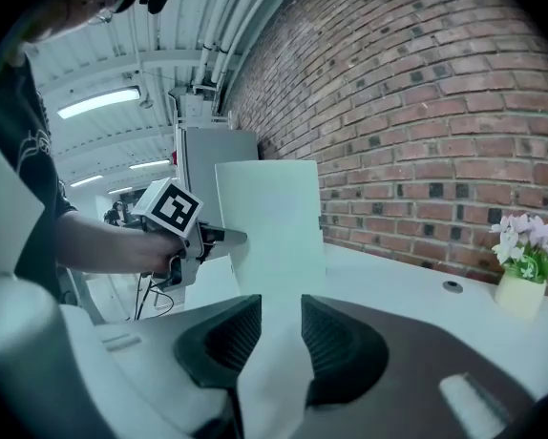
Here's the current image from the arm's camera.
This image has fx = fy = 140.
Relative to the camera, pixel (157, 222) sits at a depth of 16.2 centimetres.
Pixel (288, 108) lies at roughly 74.3 centimetres from the camera.
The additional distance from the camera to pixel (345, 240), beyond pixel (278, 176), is 27.7 centimetres.
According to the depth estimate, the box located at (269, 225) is 32.2 centimetres from the camera.
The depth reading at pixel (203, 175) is 85.5 centimetres.
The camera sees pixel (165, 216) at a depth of 17.1 centimetres.
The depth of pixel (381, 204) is 43.5 centimetres.
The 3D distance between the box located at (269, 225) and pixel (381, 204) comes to 40.5 centimetres.
